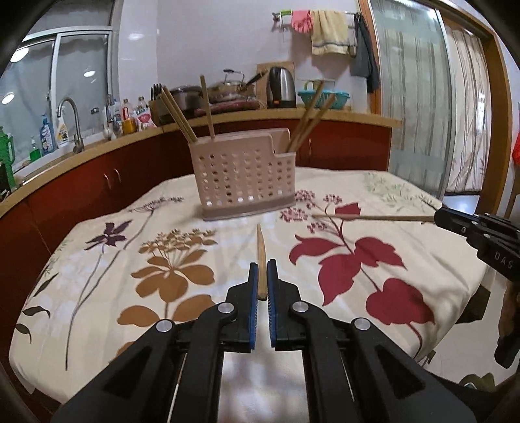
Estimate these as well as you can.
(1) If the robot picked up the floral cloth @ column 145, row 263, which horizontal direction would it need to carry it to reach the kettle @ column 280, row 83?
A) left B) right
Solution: B) right
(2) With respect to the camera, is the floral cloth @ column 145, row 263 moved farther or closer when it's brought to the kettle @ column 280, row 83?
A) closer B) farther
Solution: B) farther
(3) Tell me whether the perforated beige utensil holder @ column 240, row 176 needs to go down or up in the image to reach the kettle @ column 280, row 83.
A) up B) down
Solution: A) up
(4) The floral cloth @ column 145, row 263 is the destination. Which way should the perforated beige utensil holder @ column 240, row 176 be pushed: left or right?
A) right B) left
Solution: B) left
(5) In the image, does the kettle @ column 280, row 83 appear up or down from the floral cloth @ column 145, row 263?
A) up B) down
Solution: A) up
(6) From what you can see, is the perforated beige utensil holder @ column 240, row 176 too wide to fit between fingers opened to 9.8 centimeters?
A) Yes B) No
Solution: A) Yes
